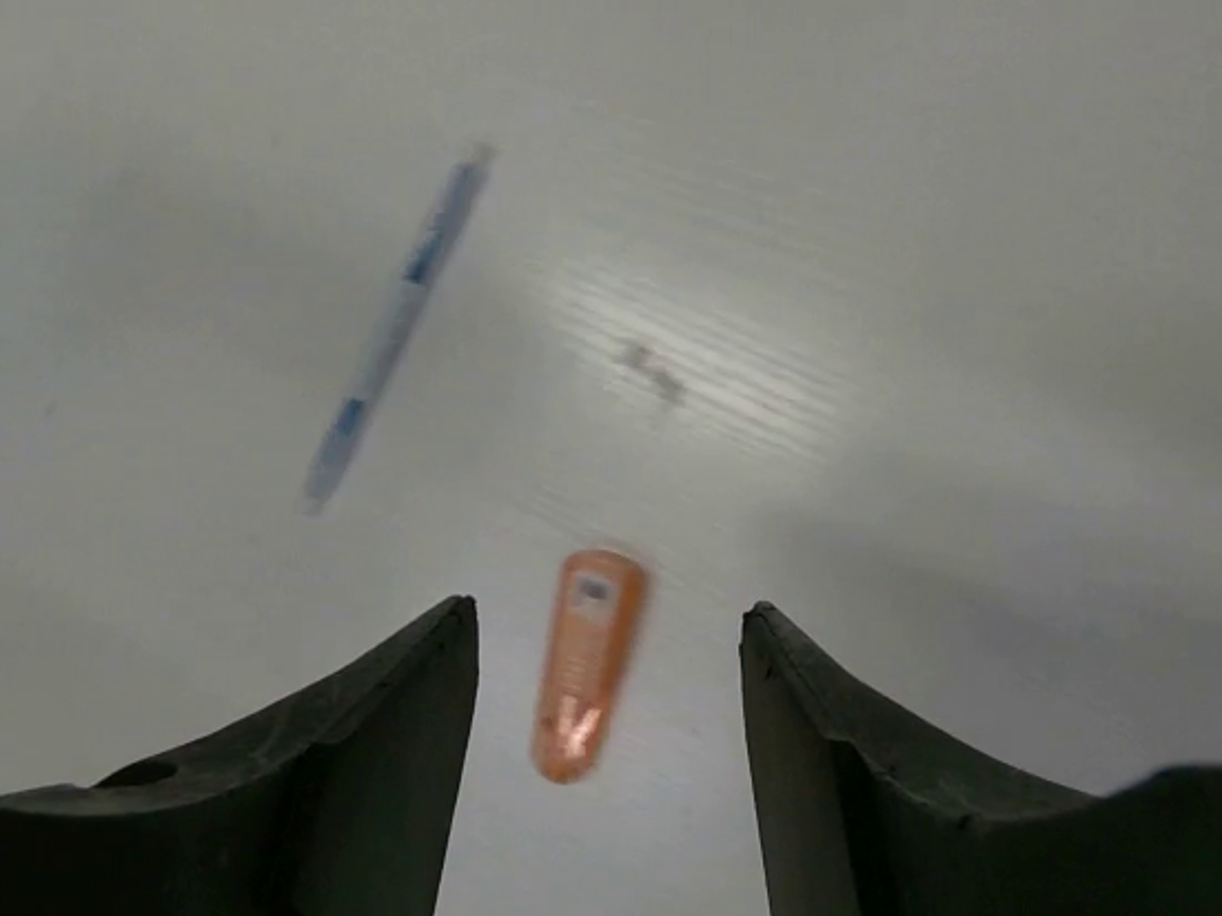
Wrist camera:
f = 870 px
measured depth of the short orange plastic marker:
0.30 m
the short orange plastic marker length estimate:
0.09 m
the short orange plastic marker physical width:
0.03 m
the white bench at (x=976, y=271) depth from viewpoint:
0.26 m
depth of the thin blue pen:
0.32 m
